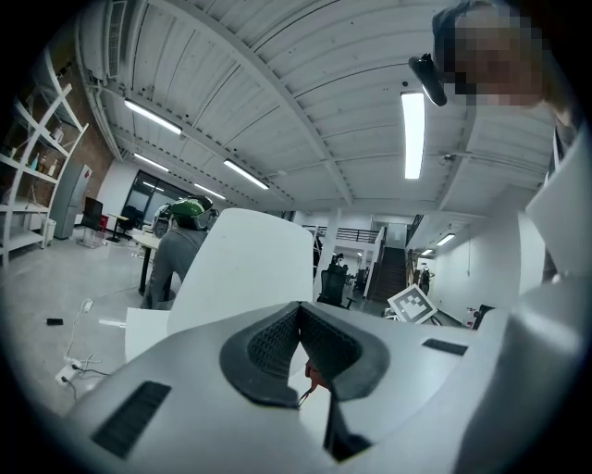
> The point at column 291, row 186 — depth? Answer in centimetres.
366.0
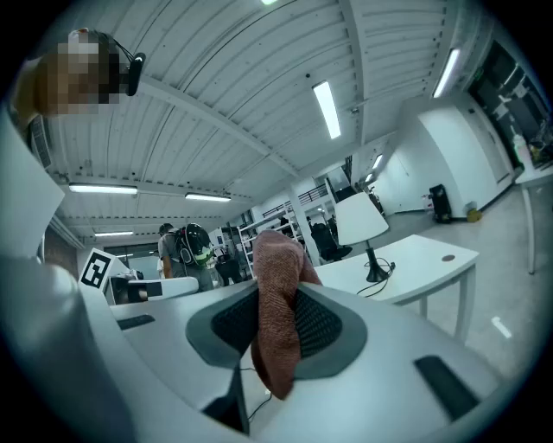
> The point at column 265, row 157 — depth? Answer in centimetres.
249.5
